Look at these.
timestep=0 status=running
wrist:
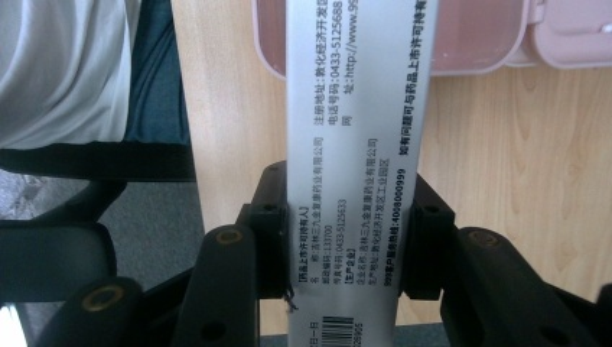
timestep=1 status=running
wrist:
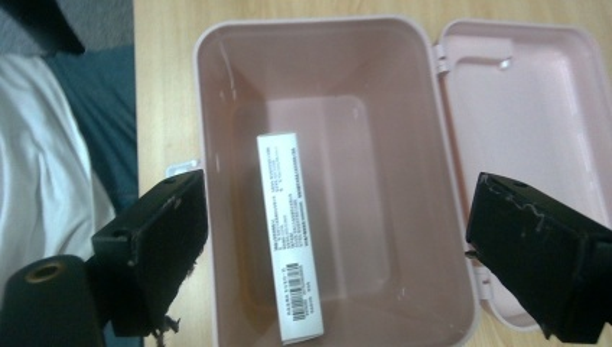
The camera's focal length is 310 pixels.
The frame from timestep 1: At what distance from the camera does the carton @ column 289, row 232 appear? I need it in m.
I'd say 0.216 m.
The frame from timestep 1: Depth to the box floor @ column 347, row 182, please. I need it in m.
Estimated at 0.316 m.
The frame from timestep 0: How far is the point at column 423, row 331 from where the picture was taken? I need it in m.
Looks like 1.044 m.
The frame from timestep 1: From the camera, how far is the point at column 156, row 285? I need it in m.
It's about 0.069 m away.
